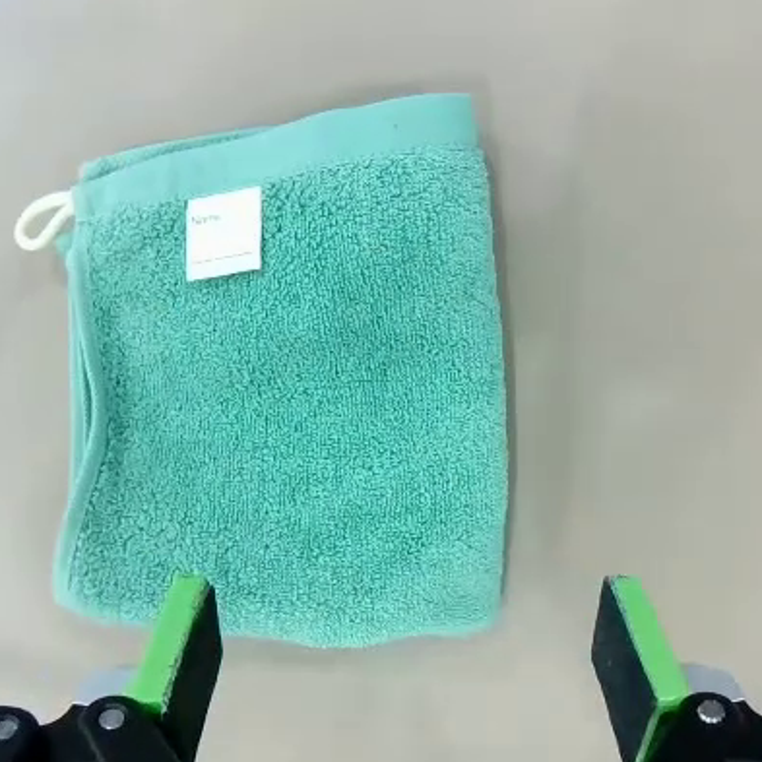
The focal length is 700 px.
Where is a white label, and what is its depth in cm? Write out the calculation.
Position in the image: (223, 233)
Edge pixels: (223, 194), (223, 276)
Size in the image = 276 - 194 = 82 px
True size ~ 3.1 cm
Distance from the camera = focal length * true size / size in the image = 700 * 3.1 / 82 = 26.5 cm
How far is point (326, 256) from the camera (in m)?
0.245
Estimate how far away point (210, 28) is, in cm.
25.4
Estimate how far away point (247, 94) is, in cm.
25.5
